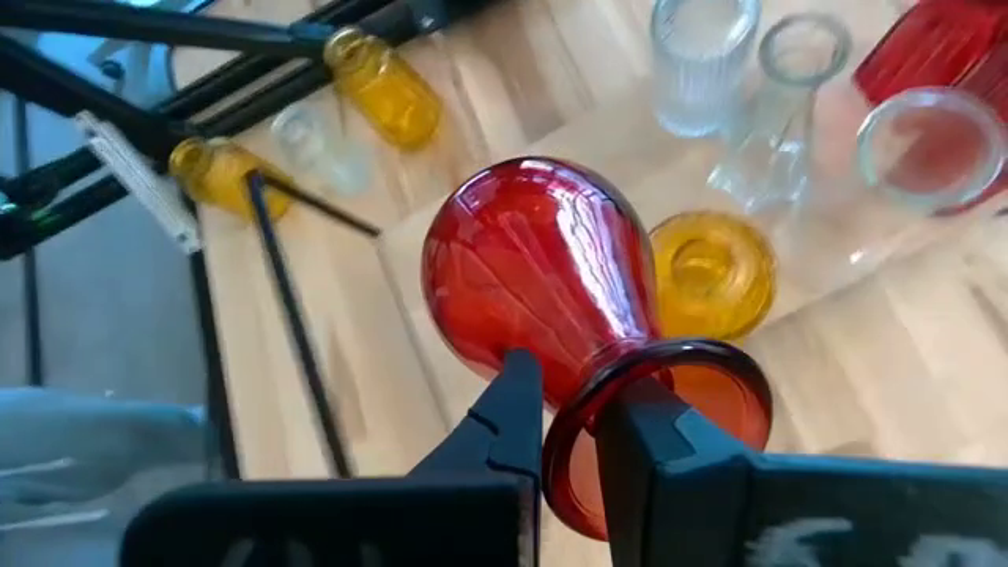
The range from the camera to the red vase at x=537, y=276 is 0.118 m.
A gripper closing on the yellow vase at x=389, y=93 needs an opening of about 0.056 m.
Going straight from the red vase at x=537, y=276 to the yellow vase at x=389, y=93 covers 0.360 m.
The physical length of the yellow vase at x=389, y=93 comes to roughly 0.113 m.
